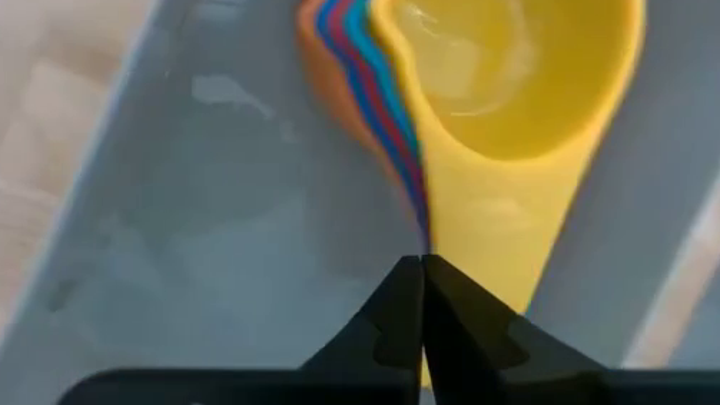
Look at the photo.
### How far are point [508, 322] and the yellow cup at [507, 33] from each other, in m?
0.10 meters

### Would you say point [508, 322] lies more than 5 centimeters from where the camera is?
yes

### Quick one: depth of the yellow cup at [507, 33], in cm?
14 centimeters

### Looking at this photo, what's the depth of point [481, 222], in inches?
4 inches

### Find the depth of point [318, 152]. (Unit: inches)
6 inches

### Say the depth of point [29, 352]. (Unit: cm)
14 centimeters

